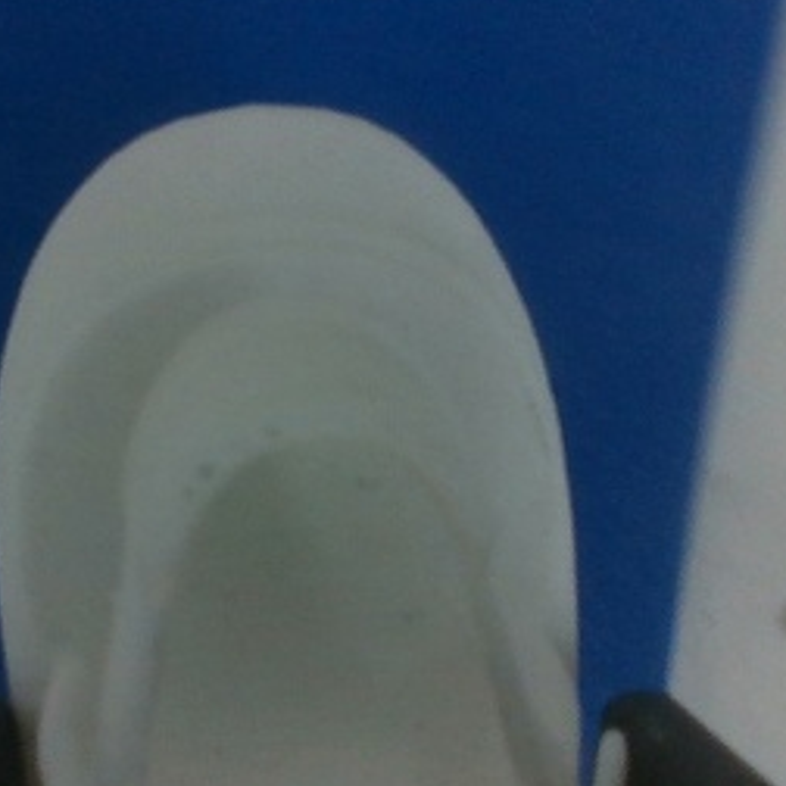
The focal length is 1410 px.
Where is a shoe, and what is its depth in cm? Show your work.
Location: (276, 372)
Endpoints: (5, 641), (571, 542)
Apparent size = √((571 - 5)² + (641 - 542)²) = 575 px
Real size ≈ 6.0 cm
Depth = focal length · real size / apparent size = 1410 · 6.0 / 575 = 14.7 cm
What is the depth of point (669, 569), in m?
0.150
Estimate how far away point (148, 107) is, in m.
0.139
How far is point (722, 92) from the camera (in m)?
0.137
